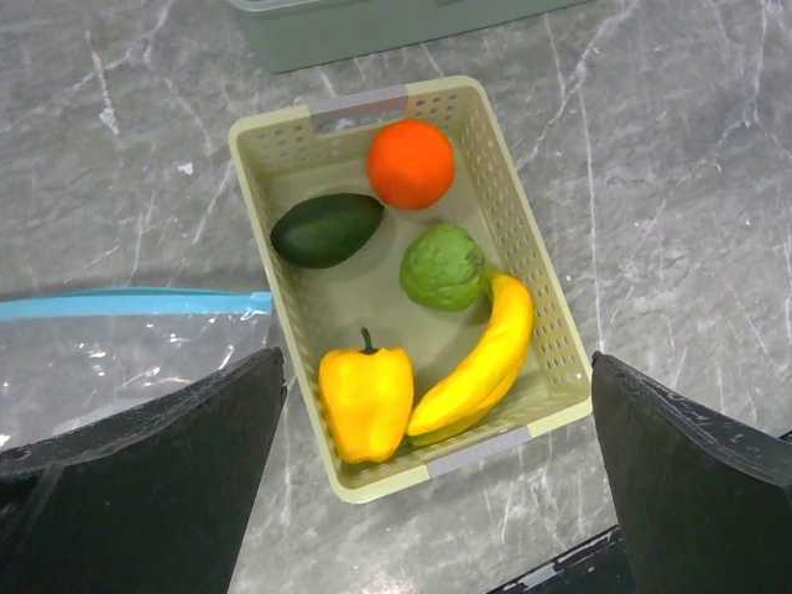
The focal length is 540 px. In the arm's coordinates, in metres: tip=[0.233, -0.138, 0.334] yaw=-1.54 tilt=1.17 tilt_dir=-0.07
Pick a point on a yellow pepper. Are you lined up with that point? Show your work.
Yellow pepper: pixel (364, 376)
Spot straight below the gripper: (370, 414)
Offset right in the picture: about -0.006 m
Offset up in the picture: about 0.026 m
Picture right, in the arm's axes = (cos(yaw), sin(yaw)) = (cos(-1.54), sin(-1.54)) = (0.031, -1.000)
Picture up, in the arm's axes = (-sin(yaw), cos(yaw)) = (1.000, 0.031)
Move = offset right * picture right + offset up * picture up = -0.006 * (0.031, -1.000) + 0.026 * (1.000, 0.031) = (0.026, 0.007) m
New position = tip + move = (0.233, -0.138) + (0.026, 0.007) = (0.259, -0.131) m
Length of the move = sqrt(0.026^2 + 0.007^2) = 0.027 m
Lined up (within 0.02 m)? 0.027 >= 0.02, so no
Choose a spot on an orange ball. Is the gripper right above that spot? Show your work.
Orange ball: pixel (412, 154)
Spot straight below the gripper: (370, 414)
Offset right in the picture: about 0.022 m
Offset up in the picture: about 0.206 m
Picture right, in the arm's axes = (cos(yaw), sin(yaw)) = (cos(-1.54), sin(-1.54)) = (0.031, -1.000)
Picture up, in the arm's axes = (-sin(yaw), cos(yaw)) = (1.000, 0.031)
Move = offset right * picture right + offset up * picture up = 0.022 * (0.031, -1.000) + 0.206 * (1.000, 0.031) = (0.207, -0.016) m
New position = tip + move = (0.233, -0.138) + (0.207, -0.016) = (0.440, -0.154) m
Length of the move = sqrt(0.207^2 + (-0.016)^2) = 0.208 m
Lined up (within 0.02 m)? 0.208 >= 0.02, so no
